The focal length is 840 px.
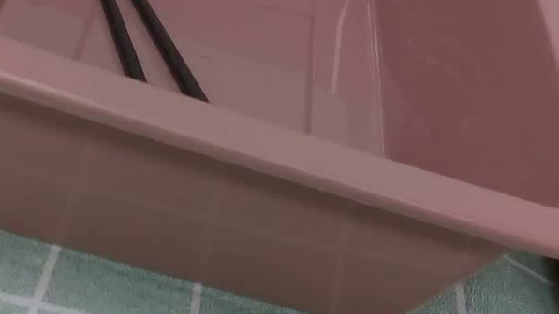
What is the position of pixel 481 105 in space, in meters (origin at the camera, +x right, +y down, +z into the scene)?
(0.074, -0.019, 0.318)

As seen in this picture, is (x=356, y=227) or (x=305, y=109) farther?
(x=305, y=109)

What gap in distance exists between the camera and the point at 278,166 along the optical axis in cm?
19.9

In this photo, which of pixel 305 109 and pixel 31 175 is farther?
pixel 305 109

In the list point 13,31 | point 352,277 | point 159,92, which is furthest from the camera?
point 13,31

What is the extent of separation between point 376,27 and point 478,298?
18.0 centimetres

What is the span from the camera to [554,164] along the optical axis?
25.9cm

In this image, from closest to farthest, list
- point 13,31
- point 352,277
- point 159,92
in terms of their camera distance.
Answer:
1. point 159,92
2. point 352,277
3. point 13,31

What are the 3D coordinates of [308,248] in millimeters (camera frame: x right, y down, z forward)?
(8, 27, 246)

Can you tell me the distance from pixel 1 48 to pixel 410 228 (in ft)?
0.373

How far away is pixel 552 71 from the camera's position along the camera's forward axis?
28.2cm

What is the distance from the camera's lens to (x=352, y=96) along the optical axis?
0.399 meters

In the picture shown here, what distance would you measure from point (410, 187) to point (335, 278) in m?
0.061

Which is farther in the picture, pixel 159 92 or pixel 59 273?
pixel 59 273

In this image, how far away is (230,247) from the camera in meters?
0.253

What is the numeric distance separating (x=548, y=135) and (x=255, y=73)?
152mm

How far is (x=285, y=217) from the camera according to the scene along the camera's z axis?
0.234 m

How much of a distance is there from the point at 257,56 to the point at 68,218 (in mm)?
166

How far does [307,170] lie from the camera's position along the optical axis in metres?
0.200

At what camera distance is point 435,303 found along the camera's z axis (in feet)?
1.025

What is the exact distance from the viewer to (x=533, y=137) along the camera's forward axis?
276 millimetres

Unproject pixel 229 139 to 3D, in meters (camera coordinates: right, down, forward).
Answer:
(-0.012, -0.004, 0.198)

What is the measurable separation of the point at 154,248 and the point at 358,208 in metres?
0.071
